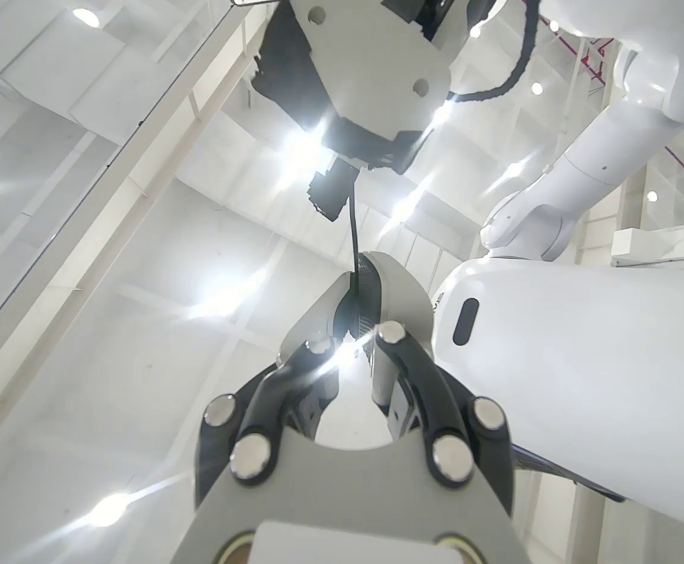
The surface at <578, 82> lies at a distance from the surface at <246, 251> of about 7.21 metres.
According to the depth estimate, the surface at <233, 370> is 5.01 metres from the camera.
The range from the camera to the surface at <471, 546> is 0.05 metres.
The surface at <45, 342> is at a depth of 3.89 metres.
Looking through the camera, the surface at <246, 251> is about 5.17 metres away.
